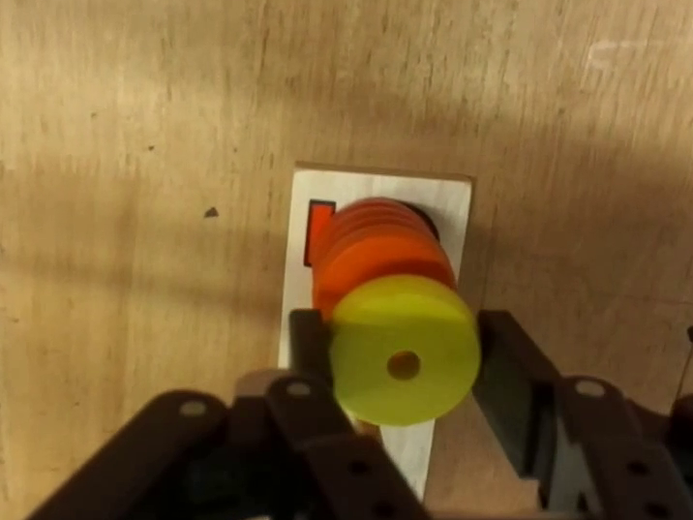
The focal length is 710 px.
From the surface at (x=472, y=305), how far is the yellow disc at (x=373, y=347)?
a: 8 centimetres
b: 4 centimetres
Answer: a
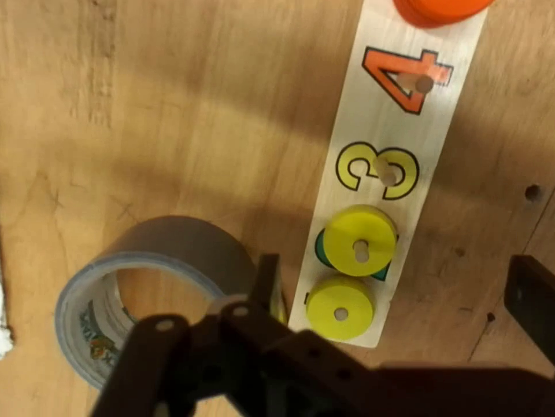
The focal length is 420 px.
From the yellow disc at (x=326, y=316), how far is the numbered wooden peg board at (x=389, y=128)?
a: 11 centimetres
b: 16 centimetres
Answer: a
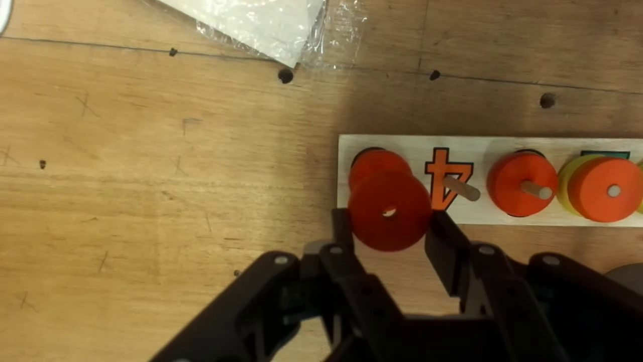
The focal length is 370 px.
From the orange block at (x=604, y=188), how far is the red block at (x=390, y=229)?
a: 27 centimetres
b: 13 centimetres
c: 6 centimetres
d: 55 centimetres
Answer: b
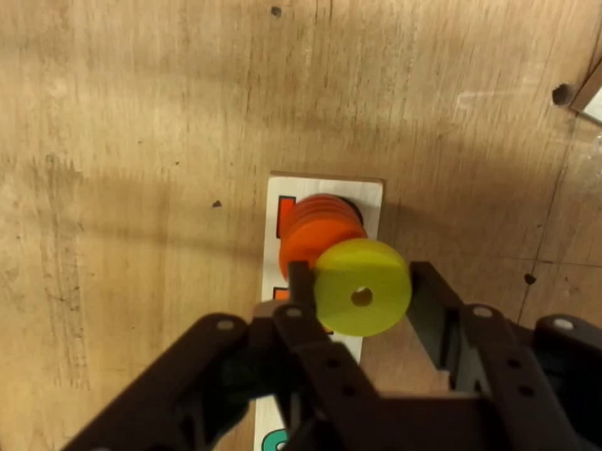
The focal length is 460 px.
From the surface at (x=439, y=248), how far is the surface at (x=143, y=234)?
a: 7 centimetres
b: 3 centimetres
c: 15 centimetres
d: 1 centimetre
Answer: c
